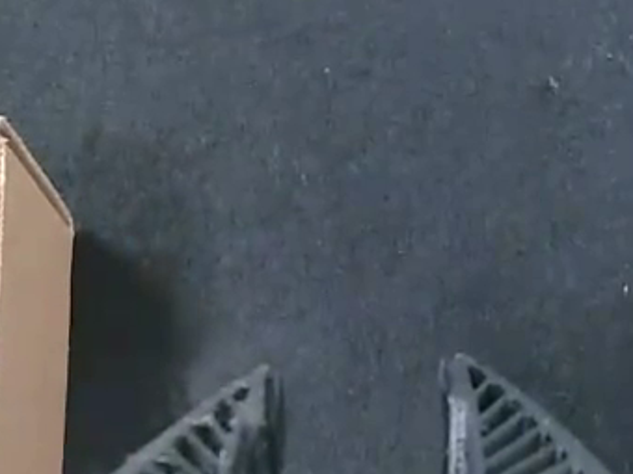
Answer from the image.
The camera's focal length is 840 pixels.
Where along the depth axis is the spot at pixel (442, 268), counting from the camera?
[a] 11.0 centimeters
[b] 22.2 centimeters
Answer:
b
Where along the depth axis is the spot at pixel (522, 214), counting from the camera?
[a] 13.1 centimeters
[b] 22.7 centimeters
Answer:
b
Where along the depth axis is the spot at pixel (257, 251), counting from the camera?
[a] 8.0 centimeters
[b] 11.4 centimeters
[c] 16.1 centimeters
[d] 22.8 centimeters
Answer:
d
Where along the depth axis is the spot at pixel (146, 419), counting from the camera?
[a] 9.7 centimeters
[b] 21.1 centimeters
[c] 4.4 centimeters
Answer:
b
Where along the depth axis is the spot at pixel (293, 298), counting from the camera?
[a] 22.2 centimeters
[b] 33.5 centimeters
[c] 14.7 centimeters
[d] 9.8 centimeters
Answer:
a
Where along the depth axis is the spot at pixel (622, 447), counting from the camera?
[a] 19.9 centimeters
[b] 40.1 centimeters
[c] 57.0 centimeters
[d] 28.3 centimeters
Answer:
a
